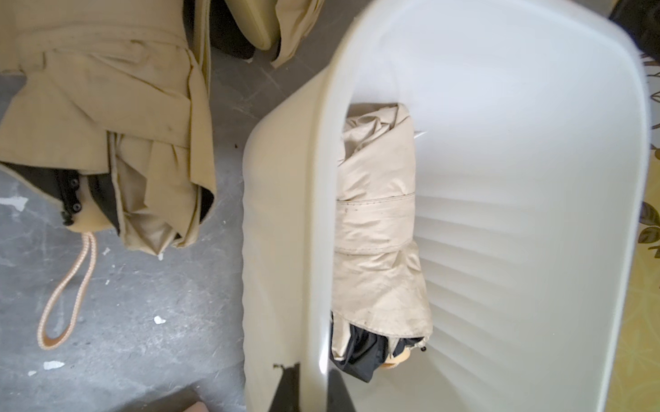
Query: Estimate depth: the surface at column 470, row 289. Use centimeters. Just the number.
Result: 21.4
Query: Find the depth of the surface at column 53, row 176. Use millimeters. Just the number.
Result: 103
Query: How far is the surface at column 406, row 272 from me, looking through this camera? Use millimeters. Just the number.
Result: 188
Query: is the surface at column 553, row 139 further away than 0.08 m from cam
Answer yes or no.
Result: yes
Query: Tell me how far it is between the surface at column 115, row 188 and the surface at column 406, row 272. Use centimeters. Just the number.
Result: 15.7
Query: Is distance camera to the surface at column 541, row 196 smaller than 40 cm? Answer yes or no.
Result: yes
